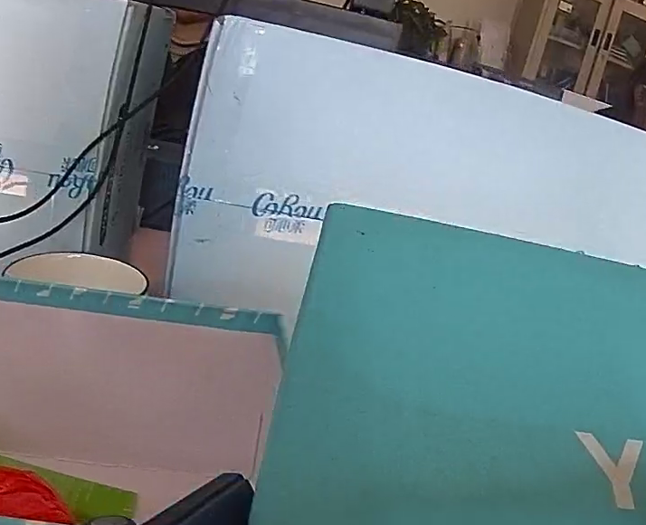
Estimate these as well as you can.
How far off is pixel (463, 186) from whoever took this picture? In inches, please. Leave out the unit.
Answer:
21.0
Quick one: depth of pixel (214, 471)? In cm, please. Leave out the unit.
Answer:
37.2
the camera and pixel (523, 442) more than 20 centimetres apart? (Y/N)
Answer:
N
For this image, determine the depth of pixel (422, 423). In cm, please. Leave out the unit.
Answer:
14.5
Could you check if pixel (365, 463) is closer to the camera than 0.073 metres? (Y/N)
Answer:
N
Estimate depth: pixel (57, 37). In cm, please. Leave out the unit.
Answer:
46.1
